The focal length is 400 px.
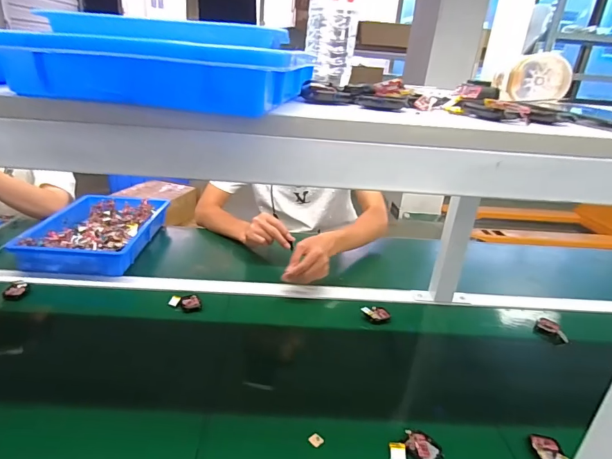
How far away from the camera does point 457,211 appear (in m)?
0.771

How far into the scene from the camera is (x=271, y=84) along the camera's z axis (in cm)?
28.5

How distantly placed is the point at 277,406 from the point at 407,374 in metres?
0.387

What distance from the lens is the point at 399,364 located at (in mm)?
943

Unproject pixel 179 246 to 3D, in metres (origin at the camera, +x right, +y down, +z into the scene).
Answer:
(-0.343, 0.047, 1.056)

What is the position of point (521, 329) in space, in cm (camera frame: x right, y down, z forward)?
(42.4, 19.7, 80.9)

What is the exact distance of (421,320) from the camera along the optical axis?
90.6cm

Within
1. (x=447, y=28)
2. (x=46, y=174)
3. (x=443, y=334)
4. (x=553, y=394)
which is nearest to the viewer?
(x=553, y=394)

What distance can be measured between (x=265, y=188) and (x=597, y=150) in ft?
2.812

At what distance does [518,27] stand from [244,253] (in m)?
0.713

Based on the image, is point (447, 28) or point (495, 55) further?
point (447, 28)

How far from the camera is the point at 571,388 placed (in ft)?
2.471

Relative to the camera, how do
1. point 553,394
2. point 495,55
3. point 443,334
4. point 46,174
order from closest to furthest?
point 495,55
point 553,394
point 443,334
point 46,174

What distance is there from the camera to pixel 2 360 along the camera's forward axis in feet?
3.127

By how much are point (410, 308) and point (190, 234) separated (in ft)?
1.956

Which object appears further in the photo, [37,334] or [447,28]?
[447,28]

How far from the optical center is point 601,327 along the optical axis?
0.707m

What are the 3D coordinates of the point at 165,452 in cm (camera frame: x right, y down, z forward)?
(-17.3, 27.4, 48.1)

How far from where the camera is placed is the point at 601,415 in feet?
1.421

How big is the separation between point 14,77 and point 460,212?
0.709m

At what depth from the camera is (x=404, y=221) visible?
2.808m

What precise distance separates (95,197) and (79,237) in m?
0.226

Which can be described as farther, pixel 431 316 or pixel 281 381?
pixel 281 381
